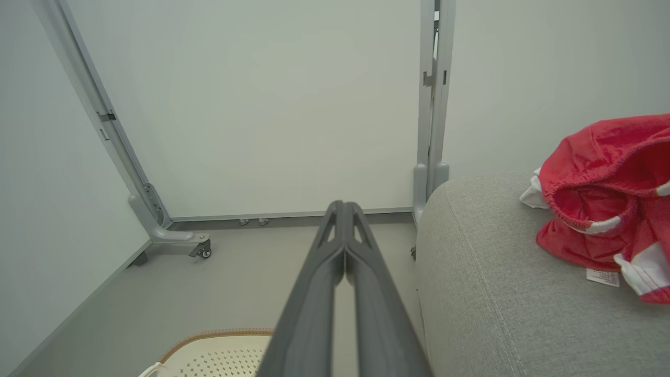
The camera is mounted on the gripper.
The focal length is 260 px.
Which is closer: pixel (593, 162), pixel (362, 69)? pixel (593, 162)
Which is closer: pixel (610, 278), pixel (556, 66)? pixel (610, 278)
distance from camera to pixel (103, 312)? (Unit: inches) 28.8
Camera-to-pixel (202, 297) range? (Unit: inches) 28.9
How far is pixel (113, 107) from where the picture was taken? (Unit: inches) 31.0
